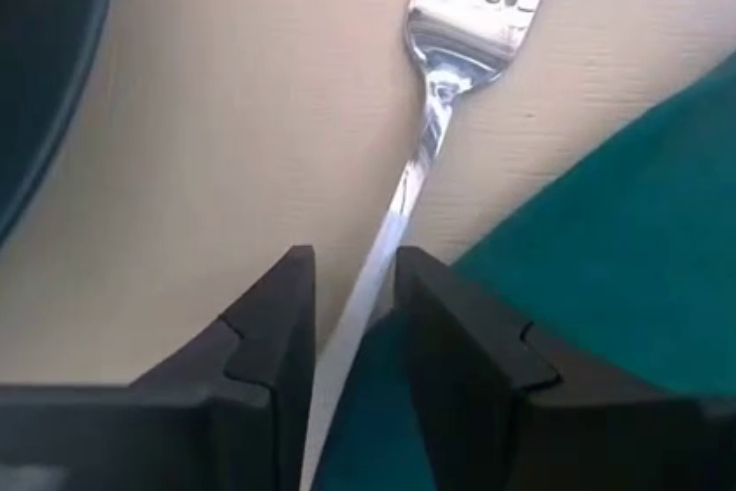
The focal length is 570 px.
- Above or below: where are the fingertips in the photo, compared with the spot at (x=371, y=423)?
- above
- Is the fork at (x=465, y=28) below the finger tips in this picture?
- no
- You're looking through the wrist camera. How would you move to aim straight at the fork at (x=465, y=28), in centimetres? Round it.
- right by 3 centimetres / up by 5 centimetres
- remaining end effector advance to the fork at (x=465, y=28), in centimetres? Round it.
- 3 centimetres
